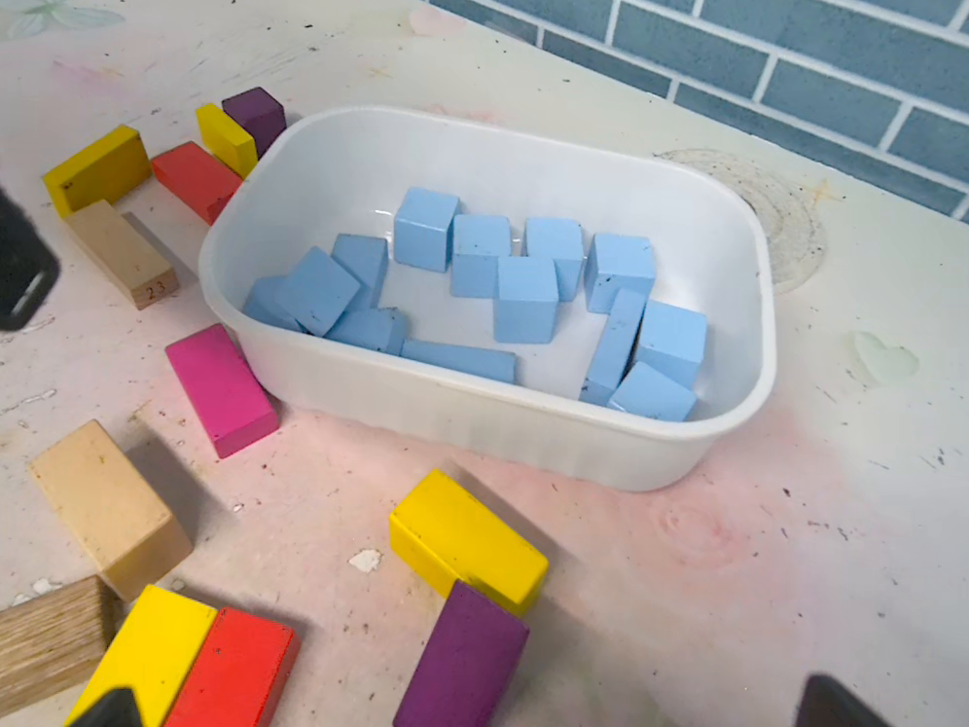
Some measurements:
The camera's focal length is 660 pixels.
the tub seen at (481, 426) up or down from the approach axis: down
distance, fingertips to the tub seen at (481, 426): 18.4 cm
